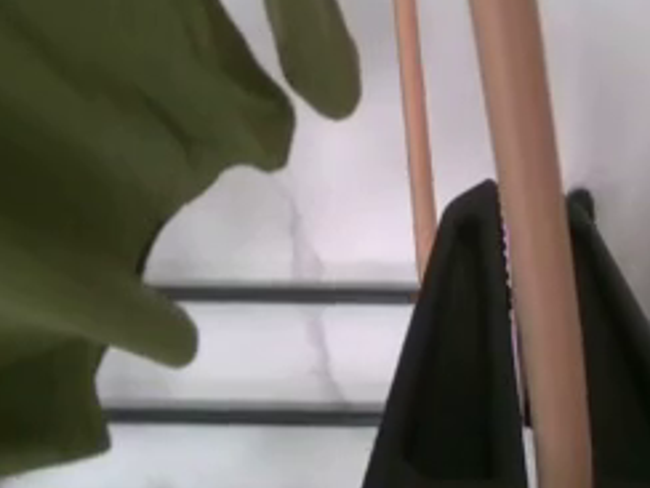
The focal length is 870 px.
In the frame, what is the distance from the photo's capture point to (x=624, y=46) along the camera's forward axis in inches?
41.88

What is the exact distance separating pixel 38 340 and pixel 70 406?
5.9 centimetres

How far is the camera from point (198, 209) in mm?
1094

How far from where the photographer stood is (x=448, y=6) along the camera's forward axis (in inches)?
43.09

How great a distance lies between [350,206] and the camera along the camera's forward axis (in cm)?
107.3

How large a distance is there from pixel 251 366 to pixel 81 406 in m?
0.57

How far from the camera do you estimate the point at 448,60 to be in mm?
1088

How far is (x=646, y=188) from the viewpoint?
1027 millimetres

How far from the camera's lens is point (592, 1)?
107.9cm

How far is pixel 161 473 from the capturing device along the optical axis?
1051mm

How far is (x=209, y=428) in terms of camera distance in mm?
1055

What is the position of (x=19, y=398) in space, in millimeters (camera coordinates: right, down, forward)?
(-148, 76, 448)

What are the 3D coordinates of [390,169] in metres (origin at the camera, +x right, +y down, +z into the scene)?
(0.085, -0.094, 1.069)

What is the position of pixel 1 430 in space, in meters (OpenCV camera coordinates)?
(-0.153, 0.089, 0.435)
